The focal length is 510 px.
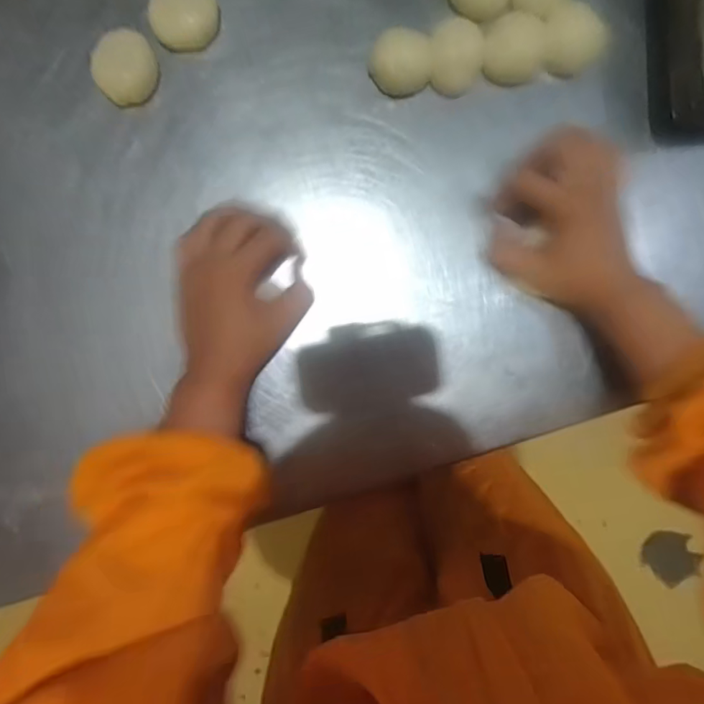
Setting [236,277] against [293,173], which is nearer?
[236,277]

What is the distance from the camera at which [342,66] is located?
407mm

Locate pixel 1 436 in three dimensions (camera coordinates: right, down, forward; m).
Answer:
(-0.281, 0.068, 0.410)

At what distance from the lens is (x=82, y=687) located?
0.238 m

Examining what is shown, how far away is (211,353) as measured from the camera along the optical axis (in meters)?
0.358

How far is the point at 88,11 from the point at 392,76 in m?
0.236

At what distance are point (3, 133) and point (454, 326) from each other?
38.1 centimetres

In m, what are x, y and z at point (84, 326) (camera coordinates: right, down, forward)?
(-0.214, -0.020, 0.408)

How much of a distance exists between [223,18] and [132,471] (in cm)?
34.8

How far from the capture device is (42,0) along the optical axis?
38.7 centimetres

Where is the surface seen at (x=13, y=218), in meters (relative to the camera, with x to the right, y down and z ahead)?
(-0.266, -0.105, 0.400)

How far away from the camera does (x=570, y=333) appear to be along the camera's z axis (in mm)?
414

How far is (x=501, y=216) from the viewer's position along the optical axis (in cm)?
39.7

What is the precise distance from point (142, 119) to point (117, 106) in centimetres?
1.9

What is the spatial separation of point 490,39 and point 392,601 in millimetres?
490

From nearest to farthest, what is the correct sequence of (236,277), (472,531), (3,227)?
1. (236,277)
2. (3,227)
3. (472,531)

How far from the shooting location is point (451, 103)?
0.409m

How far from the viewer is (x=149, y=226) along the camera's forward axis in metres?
0.408

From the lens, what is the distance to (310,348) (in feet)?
1.351

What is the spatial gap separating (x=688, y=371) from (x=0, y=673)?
0.426 meters

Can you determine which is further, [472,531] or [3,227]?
[472,531]

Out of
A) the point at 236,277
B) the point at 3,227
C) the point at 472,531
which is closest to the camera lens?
the point at 236,277

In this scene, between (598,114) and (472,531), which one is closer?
(598,114)
